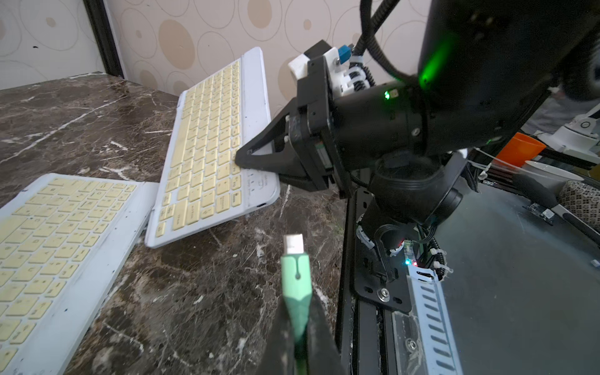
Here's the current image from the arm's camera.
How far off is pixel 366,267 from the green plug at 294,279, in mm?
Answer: 224
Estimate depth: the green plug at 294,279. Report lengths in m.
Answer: 0.078
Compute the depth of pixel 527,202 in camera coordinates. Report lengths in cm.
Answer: 49.2
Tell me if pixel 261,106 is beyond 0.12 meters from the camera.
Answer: Yep.
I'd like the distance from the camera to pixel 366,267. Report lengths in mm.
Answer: 272
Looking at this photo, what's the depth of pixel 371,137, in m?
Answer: 0.144
